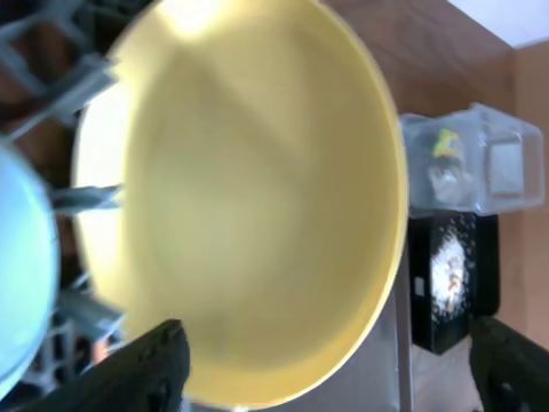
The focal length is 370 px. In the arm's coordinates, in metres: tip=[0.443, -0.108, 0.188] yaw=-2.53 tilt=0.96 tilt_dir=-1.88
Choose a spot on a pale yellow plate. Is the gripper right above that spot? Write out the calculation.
Pale yellow plate: pixel (241, 132)
Going straight down, the gripper lands at: (110, 281)
Offset right in the image ≈ 0.029 m
Offset up in the image ≈ 0.073 m
Image right, in the arm's axes = (cos(yaw), sin(yaw)) = (cos(-2.53), sin(-2.53)) = (-0.819, -0.574)
Image up, in the arm's axes = (-sin(yaw), cos(yaw)) = (0.574, -0.819)
Move = offset right × image right + offset up × image up = 0.029 × (-0.819, -0.574) + 0.073 × (0.574, -0.819) = (0.018, -0.076) m
Goal = tip + move = (0.443, -0.108) + (0.018, -0.076) = (0.461, -0.184) m
Length of the move = √(0.018² + (-0.076)²) = 0.078 m
Lined up (within 0.02 m)? 0.078 ≥ 0.02, so no
